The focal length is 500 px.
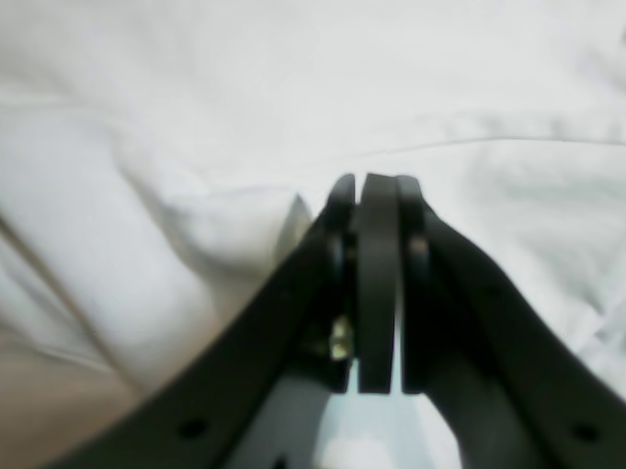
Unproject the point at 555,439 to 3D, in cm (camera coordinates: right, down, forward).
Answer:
(2.7, 2.3, 5.1)

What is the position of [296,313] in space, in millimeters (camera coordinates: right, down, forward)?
(-2, 12, 79)

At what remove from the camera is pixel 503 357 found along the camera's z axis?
6.5 cm

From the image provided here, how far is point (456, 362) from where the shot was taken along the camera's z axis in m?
0.079

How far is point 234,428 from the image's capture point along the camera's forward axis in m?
0.059

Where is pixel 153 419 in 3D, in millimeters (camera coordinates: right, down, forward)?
(-18, 22, 61)

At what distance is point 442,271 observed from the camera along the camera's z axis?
0.288 feet

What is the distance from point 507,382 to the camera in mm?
61

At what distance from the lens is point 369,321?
0.294ft

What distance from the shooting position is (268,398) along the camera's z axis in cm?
6.4

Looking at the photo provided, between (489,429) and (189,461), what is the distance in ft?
0.130

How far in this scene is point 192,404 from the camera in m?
0.064

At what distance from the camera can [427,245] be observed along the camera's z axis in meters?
0.092
